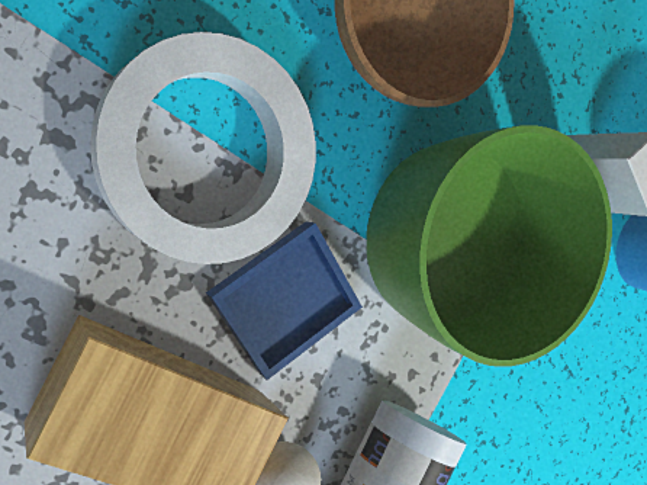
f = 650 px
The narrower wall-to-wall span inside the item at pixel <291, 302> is 5.1 centimetres.
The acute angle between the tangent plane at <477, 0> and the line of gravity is 32°.
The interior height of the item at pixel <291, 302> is 0.8 centimetres.
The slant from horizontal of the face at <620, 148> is 90°.
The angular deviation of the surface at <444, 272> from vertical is 90°.
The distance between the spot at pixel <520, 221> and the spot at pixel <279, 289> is 17.1 centimetres.
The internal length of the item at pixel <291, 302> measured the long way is 6.2 centimetres.
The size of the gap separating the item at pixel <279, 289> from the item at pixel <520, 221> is 1.6 centimetres.
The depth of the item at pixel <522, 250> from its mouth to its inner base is 6.1 centimetres.
